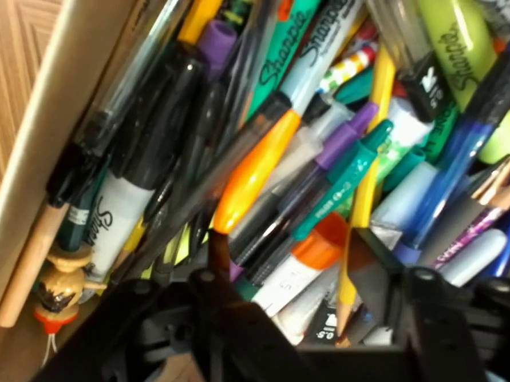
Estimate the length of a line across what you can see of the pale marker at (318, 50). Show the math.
Actual span ≈ 1.1 cm
Opposite edges: (307, 44), (333, 59)
Span in pixels = sqrt((333 - 307)^2 + (59 - 44)^2) = 30 px
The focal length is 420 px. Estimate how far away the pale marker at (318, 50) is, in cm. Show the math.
Depth = focal length * actual span / span in pixels = 420 * 1.1 / 30 = 15.4 cm
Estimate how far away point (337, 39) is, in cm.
14.5
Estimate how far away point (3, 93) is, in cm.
18.8
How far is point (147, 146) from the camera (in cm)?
13.6
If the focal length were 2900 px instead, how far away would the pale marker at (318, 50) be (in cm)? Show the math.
Depth = focal length * actual span / span in pixels = 2900 * 1.1 / 30 = 106.3 cm
